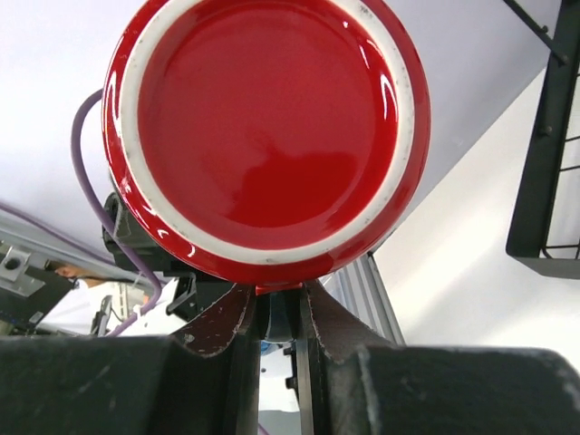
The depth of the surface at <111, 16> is 48.5 centimetres.
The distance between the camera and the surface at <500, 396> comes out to 3.1 centimetres.
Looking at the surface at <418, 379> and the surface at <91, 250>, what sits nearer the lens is the surface at <418, 379>.
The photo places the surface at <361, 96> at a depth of 9.3 centimetres.
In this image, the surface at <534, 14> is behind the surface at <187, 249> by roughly 41.3 centimetres.
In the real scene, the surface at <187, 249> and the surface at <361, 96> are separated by 5.9 centimetres, point to point.
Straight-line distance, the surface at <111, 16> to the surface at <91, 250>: 46.1 centimetres.
